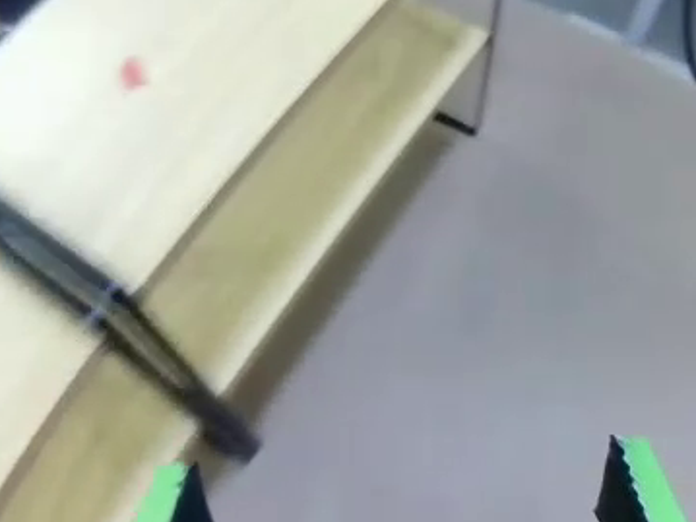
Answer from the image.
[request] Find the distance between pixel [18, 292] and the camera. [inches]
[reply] 12.7
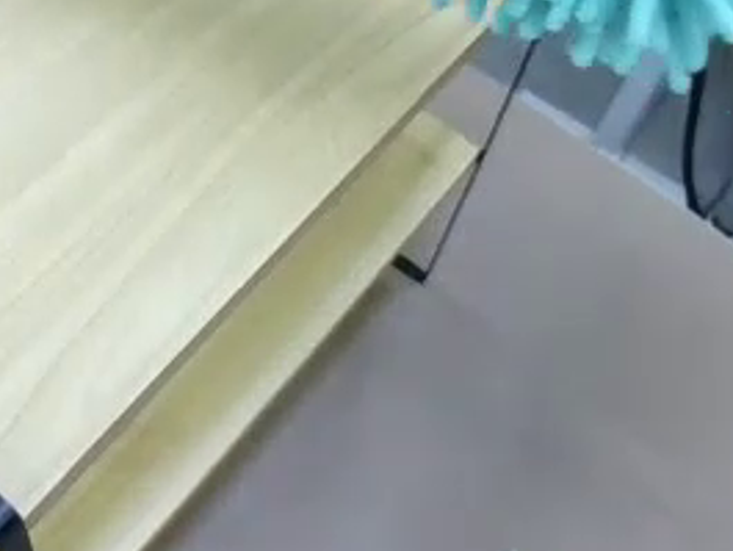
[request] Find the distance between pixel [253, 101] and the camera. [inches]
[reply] 15.2
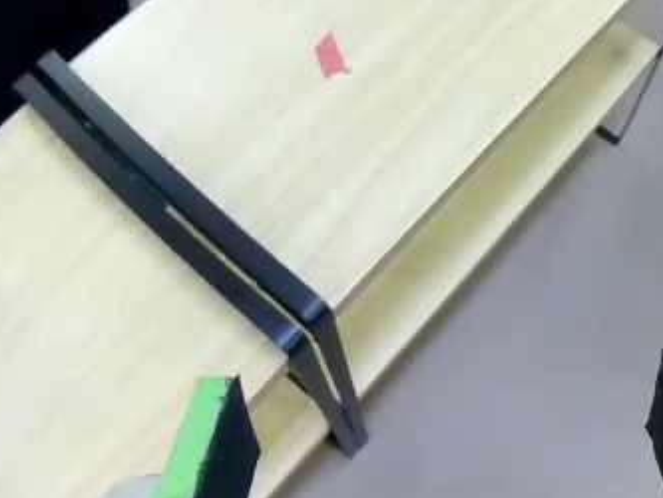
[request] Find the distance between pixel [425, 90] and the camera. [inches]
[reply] 13.5
